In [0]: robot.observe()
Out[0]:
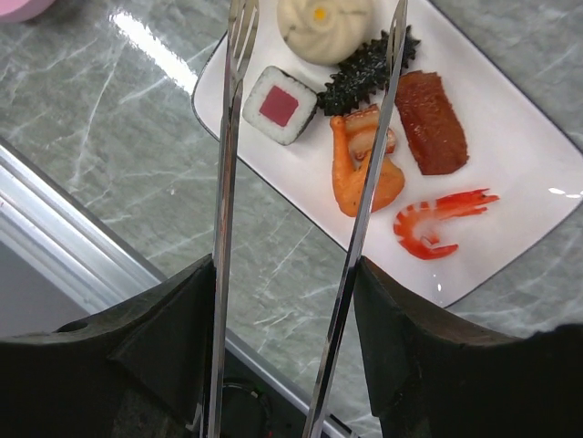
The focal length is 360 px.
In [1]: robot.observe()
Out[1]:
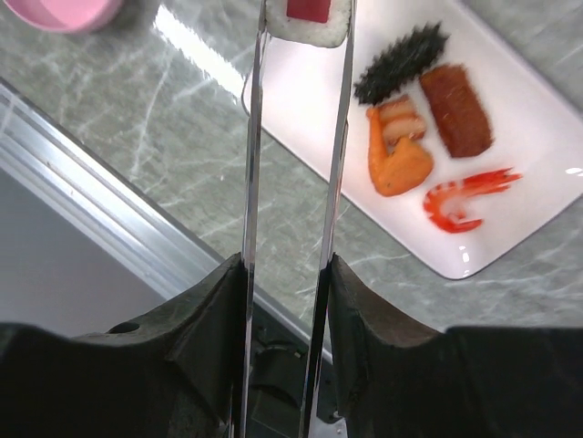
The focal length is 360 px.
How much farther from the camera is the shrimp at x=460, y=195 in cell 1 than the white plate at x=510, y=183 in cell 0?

0.042 m

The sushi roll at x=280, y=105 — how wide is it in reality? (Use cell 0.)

about 0.044 m

